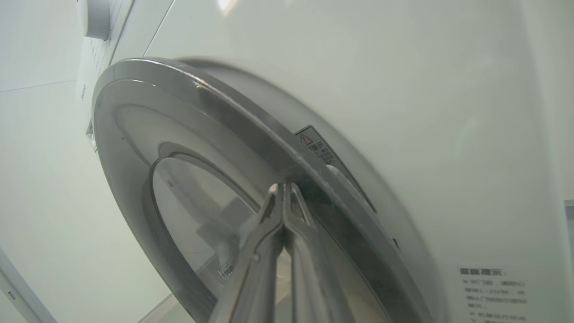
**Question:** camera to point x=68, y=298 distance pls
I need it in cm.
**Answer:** 79.8 cm

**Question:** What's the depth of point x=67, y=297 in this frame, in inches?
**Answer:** 31.3 in

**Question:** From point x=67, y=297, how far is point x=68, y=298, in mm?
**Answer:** 9 mm

